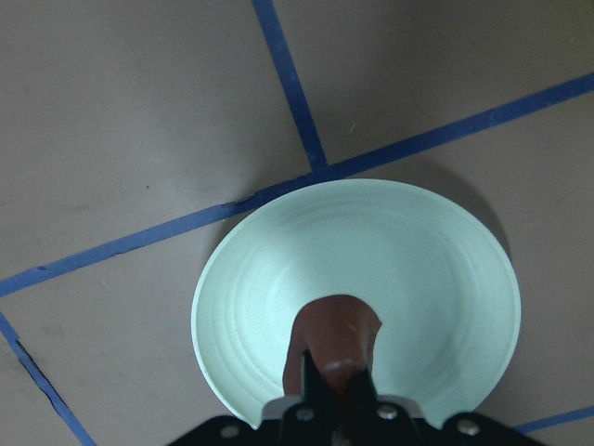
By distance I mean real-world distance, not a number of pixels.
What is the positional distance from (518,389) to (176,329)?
0.246 m

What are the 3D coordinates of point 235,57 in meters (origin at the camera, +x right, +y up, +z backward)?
(-0.035, 0.087, -0.227)

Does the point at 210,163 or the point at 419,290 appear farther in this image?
the point at 419,290

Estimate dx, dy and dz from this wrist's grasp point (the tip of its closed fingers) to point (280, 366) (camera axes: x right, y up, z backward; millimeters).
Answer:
(-26, -41, -136)

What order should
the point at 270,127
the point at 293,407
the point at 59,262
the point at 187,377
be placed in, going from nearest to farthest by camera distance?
1. the point at 293,407
2. the point at 270,127
3. the point at 59,262
4. the point at 187,377

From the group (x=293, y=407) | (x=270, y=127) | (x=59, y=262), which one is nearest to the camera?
(x=293, y=407)

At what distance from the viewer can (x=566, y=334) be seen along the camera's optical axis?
291 mm

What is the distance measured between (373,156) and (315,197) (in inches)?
1.67

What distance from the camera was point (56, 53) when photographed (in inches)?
8.92

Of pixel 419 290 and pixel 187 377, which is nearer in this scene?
pixel 419 290

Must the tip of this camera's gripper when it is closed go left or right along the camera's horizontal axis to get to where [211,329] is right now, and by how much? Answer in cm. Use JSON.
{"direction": "left", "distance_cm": 6.9}

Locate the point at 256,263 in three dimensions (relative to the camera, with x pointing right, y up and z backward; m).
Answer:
(-0.028, -0.026, -0.266)

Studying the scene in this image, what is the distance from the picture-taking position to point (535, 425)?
0.321m

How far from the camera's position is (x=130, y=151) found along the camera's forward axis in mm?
246

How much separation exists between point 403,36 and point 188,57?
113 mm

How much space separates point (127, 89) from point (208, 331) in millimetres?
150

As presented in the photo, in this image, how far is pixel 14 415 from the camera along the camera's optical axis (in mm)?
322

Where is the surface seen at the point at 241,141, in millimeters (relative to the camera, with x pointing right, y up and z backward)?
(-34, 46, -244)

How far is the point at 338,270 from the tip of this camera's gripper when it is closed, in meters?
0.113

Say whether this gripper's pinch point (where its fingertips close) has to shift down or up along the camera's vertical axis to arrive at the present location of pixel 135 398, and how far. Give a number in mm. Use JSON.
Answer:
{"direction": "down", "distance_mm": 71}

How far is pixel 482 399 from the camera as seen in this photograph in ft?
0.908

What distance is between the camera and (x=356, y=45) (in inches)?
8.83

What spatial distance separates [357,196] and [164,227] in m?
0.119

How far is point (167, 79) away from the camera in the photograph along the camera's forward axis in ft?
0.759

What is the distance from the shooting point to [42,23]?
0.221 metres

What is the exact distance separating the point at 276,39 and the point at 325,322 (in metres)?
0.152

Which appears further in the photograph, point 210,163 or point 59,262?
point 59,262
